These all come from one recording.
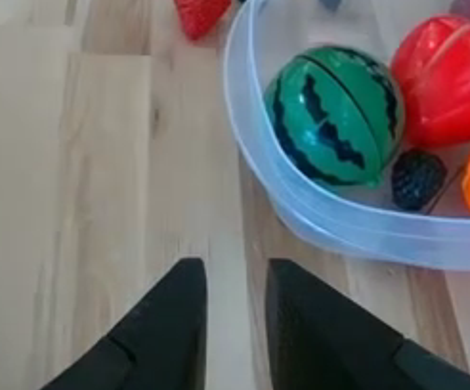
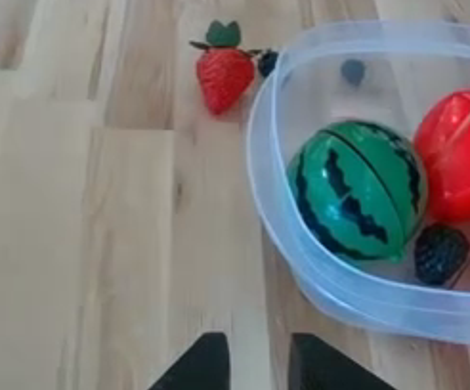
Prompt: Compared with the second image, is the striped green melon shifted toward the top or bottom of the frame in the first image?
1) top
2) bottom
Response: 1

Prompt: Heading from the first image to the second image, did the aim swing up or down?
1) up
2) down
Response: 1

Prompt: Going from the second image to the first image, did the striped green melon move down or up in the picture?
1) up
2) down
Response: 1

